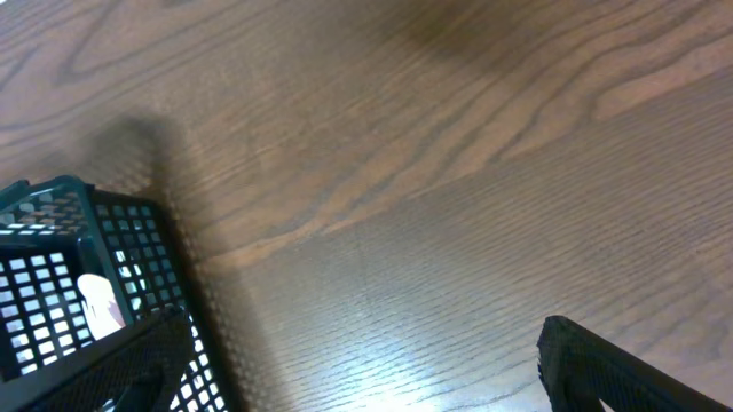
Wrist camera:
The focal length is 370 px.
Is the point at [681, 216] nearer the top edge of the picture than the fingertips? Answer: Yes
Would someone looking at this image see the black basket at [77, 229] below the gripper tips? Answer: No
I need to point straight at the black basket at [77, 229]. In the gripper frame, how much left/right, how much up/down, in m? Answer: Left by 0.260 m; down by 0.088 m
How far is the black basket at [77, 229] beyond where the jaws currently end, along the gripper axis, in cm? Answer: 22.0 cm
